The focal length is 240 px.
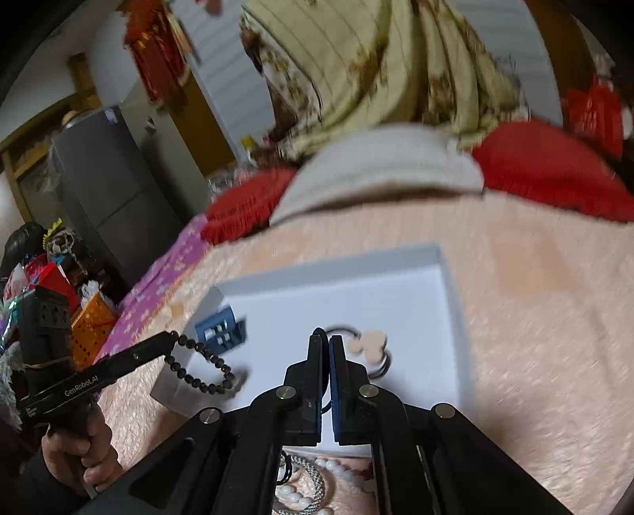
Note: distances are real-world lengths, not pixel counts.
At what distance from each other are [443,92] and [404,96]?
0.532ft

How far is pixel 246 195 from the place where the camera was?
574 millimetres

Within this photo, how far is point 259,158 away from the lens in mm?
950

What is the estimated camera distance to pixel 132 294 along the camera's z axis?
26.69 inches

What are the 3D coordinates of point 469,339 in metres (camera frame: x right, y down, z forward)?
(0.132, 0.051, 0.181)

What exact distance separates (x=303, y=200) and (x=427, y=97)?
2.213 feet

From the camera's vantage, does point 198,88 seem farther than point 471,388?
Yes

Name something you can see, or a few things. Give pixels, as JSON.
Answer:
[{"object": "silvery bangle", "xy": [312, 475]}, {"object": "white pearl strand", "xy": [293, 491]}, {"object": "dark beaded bracelet", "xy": [206, 370]}]

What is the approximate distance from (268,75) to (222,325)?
1.017 m

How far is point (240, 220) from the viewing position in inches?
21.21

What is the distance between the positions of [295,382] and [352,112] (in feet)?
3.250

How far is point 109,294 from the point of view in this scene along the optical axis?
3.395 feet

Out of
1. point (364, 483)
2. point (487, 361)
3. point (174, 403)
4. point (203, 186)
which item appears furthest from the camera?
point (203, 186)

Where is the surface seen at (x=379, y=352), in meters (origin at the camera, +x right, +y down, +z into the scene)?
(0.052, 0.062, 0.202)

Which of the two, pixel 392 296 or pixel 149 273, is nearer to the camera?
pixel 392 296

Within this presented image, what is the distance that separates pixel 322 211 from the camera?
48.9cm

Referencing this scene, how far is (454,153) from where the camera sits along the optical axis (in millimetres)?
335

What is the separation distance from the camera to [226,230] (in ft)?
1.852
